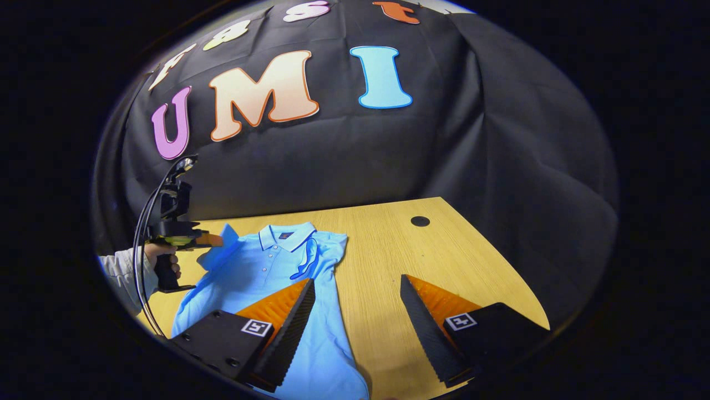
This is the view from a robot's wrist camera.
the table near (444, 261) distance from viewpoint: 13.0in
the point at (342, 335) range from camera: 8.1in
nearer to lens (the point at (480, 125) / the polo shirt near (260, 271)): the polo shirt near (260, 271)
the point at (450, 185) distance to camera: 24.8in
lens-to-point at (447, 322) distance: 2.5in
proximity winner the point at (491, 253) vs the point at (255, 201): the point at (491, 253)
